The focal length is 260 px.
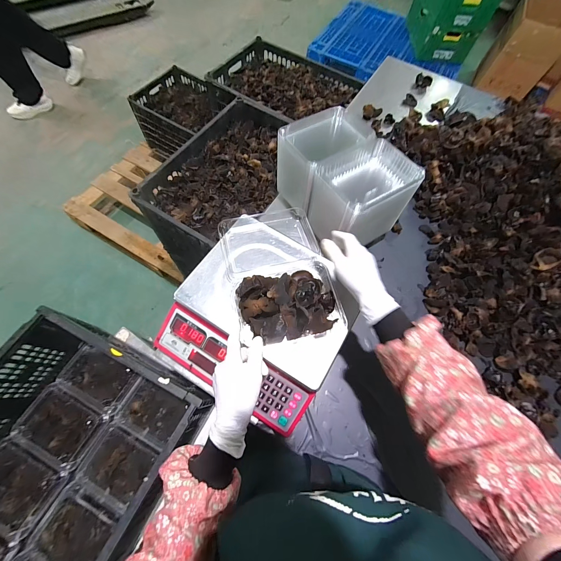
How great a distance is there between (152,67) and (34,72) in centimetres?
73.9

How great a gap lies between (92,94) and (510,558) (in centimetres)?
261.7

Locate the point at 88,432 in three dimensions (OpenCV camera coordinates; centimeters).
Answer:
(-43.6, 34.5, 58.9)

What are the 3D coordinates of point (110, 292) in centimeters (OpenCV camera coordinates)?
(-87.5, 6.4, 133.7)

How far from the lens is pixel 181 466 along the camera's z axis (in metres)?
0.309

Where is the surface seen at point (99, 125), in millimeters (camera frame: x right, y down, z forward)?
(-1245, -1068, 1786)

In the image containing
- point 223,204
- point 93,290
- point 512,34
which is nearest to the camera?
point 223,204

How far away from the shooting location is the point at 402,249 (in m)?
0.641

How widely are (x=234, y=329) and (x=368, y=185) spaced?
421 millimetres

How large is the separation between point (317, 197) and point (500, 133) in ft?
1.642

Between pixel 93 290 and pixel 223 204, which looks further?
pixel 93 290

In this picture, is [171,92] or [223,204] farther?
[171,92]

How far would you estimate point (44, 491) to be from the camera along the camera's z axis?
546mm

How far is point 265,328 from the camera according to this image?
1.330 ft

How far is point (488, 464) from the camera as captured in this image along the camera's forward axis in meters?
0.247

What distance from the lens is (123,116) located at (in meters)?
1.858

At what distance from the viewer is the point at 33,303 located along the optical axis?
48.83 inches

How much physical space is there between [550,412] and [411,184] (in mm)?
497

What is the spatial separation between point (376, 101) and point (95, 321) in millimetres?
1520

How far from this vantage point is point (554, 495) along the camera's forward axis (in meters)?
0.224

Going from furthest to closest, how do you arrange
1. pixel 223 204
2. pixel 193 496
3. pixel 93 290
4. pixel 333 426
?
pixel 93 290, pixel 223 204, pixel 333 426, pixel 193 496

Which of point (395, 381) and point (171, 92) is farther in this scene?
point (171, 92)

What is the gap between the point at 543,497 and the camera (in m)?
0.224
